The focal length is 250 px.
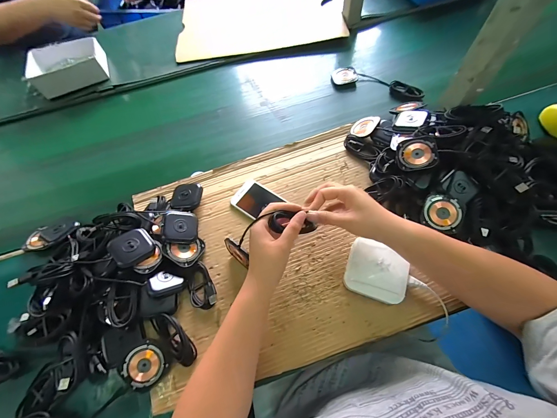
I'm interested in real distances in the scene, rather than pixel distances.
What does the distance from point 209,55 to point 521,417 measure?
886 millimetres

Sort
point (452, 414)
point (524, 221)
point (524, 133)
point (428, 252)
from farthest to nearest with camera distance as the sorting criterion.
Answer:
1. point (524, 133)
2. point (524, 221)
3. point (428, 252)
4. point (452, 414)

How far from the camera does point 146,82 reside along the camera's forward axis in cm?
68.4

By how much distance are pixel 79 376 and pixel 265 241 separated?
0.324 metres

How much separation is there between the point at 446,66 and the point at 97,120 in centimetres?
87.1

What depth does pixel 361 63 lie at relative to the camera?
777mm

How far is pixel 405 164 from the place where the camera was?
43.1 cm

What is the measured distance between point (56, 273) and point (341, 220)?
42.5cm

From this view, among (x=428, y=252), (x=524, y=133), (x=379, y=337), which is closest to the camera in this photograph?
(x=428, y=252)

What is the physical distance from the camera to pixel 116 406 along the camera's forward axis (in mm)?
358

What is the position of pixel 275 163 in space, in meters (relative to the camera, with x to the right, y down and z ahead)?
(-0.006, -0.096, 0.526)

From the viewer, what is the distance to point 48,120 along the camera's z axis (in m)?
0.658

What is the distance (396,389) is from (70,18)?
125.9 cm

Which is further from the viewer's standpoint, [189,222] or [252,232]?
[189,222]

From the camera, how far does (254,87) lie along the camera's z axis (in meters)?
0.656

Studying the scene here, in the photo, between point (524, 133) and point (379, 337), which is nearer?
point (379, 337)

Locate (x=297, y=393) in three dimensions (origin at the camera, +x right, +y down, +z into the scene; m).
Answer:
(0.034, 0.324, 0.441)

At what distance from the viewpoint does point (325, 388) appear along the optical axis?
435 mm

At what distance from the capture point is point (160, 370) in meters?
0.362

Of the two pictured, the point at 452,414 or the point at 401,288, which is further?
the point at 401,288

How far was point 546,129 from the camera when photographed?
517 mm

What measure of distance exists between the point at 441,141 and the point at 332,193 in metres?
0.234

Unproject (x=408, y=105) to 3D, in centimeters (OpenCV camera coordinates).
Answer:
(27.8, -22.0, 53.6)
